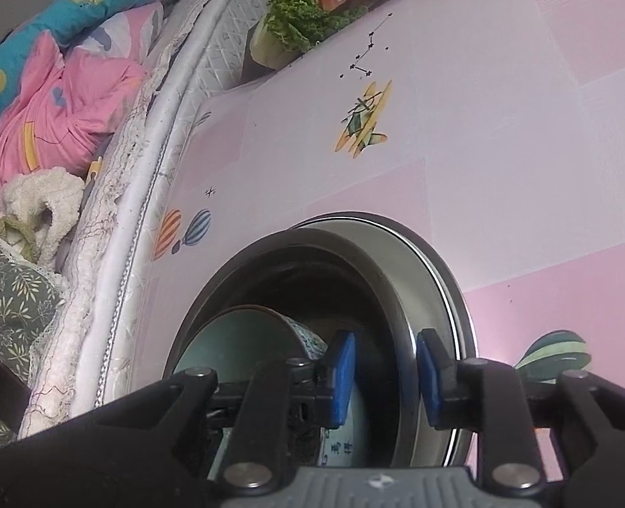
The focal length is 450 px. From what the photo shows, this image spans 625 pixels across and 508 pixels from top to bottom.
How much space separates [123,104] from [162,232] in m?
0.45

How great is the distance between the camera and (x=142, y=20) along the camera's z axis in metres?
1.01

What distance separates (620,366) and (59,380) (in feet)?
1.69

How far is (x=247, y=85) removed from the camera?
0.63m

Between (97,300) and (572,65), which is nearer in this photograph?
(572,65)

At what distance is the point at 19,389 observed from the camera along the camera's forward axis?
506 millimetres

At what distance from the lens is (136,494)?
5.2cm

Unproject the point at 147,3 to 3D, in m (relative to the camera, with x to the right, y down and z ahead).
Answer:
(-0.476, -0.666, 1.055)

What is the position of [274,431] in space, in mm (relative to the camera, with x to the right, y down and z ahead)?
(-7, 29, 71)

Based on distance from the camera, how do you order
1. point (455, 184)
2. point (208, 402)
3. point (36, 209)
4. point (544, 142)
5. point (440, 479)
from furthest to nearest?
point (36, 209), point (455, 184), point (544, 142), point (208, 402), point (440, 479)

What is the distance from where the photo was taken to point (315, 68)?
418mm

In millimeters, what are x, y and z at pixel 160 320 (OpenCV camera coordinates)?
(-146, 63, 415)

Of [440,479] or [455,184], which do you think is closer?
[440,479]

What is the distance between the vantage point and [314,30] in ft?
1.66

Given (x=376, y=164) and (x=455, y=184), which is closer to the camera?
(x=455, y=184)

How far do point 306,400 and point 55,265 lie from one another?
2.180ft

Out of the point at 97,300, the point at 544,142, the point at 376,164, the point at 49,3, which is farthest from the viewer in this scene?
the point at 49,3

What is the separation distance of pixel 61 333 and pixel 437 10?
51.5cm

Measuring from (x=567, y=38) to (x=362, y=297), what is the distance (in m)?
0.21

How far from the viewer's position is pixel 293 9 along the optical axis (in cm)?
49.4

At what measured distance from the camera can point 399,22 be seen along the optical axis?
0.35 meters

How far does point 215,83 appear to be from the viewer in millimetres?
865

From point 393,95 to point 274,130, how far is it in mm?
137
